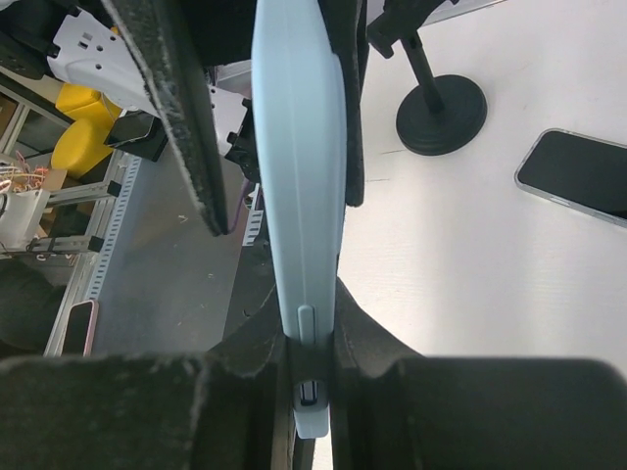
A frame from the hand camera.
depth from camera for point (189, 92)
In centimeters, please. Approximately 9.3 cm.
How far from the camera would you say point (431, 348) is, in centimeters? Approximately 40.4 cm.
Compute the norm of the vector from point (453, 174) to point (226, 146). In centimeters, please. Approximately 27.0 cm.
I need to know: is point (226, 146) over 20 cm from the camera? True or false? True.
